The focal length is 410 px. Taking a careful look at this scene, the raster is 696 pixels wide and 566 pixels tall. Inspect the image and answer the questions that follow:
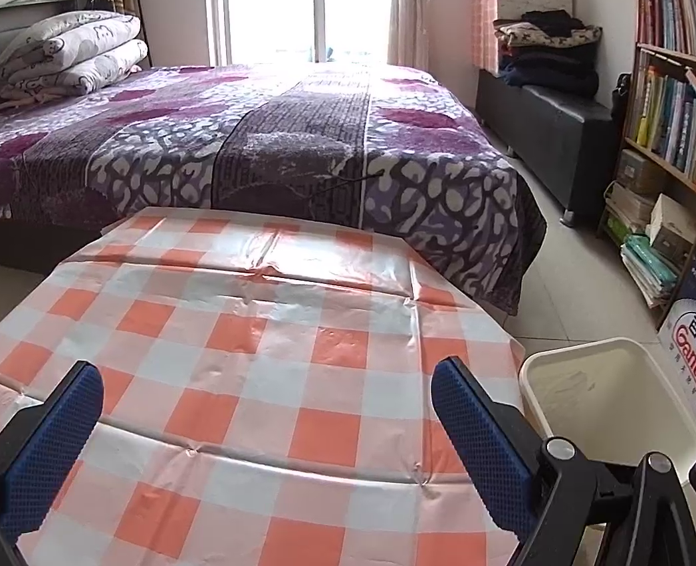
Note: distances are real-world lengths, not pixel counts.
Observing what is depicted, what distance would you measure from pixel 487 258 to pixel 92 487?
62.0 centimetres

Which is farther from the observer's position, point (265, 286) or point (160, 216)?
point (160, 216)

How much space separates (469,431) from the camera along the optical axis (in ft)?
0.317

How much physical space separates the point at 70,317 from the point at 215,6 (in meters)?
2.652

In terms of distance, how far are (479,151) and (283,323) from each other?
0.520 meters

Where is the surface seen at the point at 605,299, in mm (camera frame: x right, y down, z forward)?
(728, 60, 980)

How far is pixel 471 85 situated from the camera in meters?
2.378

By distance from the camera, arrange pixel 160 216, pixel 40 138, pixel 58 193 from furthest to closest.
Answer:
pixel 40 138, pixel 58 193, pixel 160 216

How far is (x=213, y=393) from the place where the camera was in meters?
0.365

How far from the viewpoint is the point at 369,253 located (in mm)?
587

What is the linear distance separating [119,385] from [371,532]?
27.4 centimetres

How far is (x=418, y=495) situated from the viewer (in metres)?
0.300

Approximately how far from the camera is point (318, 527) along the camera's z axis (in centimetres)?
27.2

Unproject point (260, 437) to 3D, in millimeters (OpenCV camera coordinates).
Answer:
(-71, 135, 334)

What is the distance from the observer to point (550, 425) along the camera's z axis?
1.716ft

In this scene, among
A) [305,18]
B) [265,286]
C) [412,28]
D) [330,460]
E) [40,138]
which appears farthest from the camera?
[305,18]

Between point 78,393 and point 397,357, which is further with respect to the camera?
point 397,357

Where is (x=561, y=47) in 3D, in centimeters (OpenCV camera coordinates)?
(106.1, -103.8, 149.6)

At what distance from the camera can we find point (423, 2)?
2.039m

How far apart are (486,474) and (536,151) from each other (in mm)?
1711

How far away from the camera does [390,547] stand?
26.3cm

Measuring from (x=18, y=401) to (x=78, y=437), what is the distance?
0.350 metres

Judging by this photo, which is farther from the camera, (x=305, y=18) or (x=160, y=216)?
(x=305, y=18)
